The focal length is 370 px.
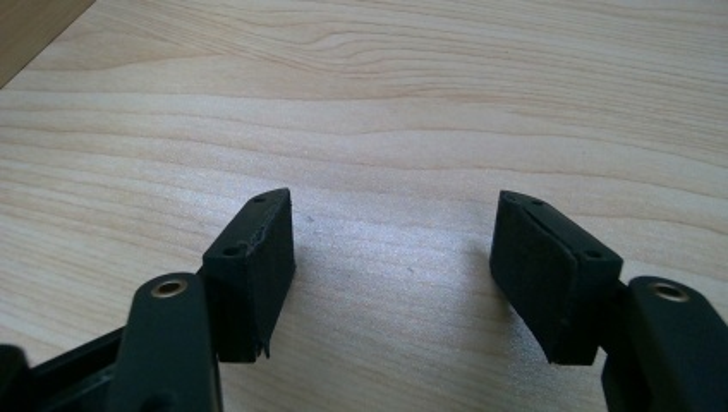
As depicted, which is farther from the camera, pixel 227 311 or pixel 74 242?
pixel 74 242

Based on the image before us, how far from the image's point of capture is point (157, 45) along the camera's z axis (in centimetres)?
15.3

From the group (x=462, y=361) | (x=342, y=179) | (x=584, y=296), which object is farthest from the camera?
(x=342, y=179)

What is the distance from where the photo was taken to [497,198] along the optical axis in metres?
0.118

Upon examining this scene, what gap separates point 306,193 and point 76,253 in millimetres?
69

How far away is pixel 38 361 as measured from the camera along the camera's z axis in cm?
9.2

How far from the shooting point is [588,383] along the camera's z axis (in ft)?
0.302

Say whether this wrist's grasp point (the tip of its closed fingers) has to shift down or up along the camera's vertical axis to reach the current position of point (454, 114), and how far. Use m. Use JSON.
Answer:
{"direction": "up", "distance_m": 0.040}

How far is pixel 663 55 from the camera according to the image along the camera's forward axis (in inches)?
5.96

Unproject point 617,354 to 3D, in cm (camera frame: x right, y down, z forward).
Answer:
(4.3, 2.5, 6.2)

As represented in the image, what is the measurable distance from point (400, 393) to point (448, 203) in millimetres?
56

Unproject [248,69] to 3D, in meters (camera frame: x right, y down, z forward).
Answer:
(-0.045, -0.053, 0.146)

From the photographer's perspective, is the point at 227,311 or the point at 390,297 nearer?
the point at 227,311

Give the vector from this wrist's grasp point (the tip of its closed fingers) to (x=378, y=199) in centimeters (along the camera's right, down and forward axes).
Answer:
(-0.4, -0.8, 0.5)

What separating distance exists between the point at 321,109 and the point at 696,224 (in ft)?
0.414

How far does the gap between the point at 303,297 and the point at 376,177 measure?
4.5cm

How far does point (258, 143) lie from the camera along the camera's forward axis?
0.128 meters

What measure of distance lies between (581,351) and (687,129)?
0.371 feet

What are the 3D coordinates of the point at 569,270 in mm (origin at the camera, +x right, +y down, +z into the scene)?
(36, 11, 65)

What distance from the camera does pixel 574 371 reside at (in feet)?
0.306

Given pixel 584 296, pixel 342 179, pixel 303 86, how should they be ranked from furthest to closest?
1. pixel 303 86
2. pixel 342 179
3. pixel 584 296

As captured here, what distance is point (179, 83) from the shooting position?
14.2cm

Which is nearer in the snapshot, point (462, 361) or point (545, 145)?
point (462, 361)

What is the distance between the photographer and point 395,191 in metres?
0.119

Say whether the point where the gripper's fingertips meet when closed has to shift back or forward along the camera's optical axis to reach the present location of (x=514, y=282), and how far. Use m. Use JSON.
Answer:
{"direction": "back", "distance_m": 0.030}

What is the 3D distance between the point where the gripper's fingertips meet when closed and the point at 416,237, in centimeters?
0.8

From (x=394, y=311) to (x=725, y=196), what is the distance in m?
0.114
